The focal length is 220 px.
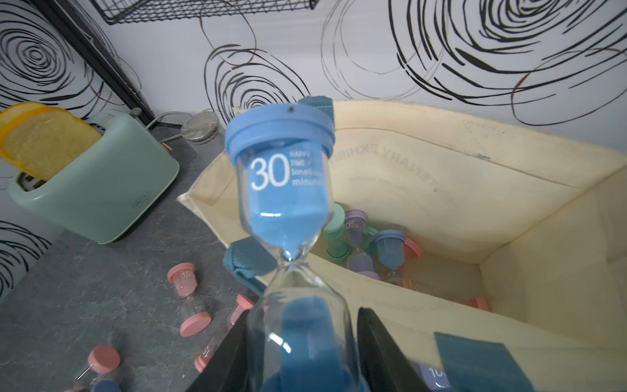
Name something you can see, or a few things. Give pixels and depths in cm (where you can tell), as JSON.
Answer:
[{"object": "canvas bag", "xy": [475, 189], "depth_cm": 22.2}, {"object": "hourglass", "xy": [288, 189]}]

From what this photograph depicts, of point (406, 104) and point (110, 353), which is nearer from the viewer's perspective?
point (406, 104)

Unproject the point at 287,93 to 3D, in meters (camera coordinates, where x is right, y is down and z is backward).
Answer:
(-0.045, -0.217, -0.501)

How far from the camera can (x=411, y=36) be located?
1.118 feet

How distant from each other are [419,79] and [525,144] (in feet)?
0.835

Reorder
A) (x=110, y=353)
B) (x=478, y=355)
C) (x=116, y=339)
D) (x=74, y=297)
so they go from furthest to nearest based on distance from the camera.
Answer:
(x=74, y=297) → (x=116, y=339) → (x=110, y=353) → (x=478, y=355)

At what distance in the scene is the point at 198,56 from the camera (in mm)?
511

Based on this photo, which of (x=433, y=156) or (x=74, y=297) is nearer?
(x=433, y=156)

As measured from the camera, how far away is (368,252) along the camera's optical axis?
0.337m

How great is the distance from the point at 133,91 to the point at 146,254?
0.506 m

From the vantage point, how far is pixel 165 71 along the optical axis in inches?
22.98

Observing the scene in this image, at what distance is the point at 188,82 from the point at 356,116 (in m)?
0.544

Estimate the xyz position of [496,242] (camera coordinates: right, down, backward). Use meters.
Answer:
(0.228, 0.053, -0.264)

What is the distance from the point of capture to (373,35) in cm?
35.7

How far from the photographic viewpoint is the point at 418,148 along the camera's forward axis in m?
0.231

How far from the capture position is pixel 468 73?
1.153 ft

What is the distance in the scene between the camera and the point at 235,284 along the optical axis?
15.24 inches

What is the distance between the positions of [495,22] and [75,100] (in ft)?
2.937
